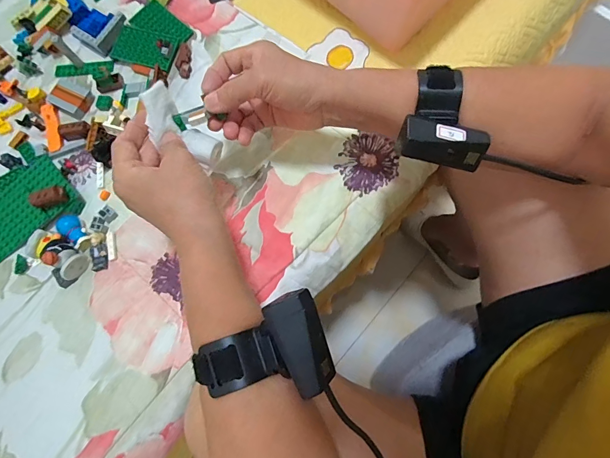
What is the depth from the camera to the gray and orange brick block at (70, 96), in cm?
46.9
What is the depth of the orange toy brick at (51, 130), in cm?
46.2
